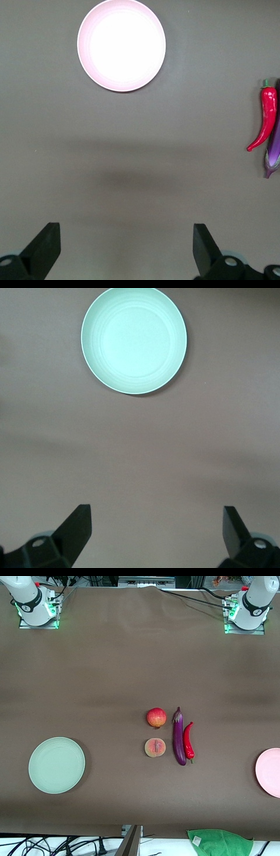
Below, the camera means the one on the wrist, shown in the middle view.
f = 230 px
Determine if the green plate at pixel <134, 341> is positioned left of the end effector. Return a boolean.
True
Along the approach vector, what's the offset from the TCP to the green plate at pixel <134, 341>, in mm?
366 mm.
